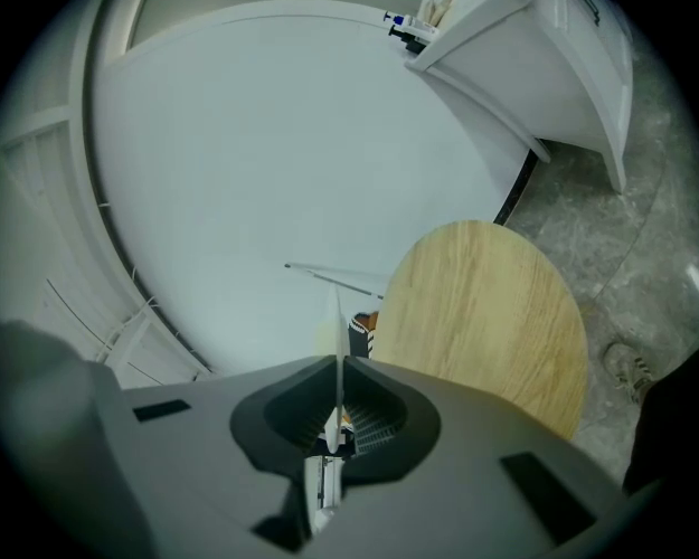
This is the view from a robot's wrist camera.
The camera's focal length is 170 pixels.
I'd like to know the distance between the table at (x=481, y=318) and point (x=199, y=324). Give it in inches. I'd say 85.3 in.
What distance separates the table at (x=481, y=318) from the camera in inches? Depth: 8.2 in.
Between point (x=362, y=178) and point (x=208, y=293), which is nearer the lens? Point (x=362, y=178) is nearer.
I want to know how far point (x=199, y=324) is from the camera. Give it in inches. Depth: 54.9 in.
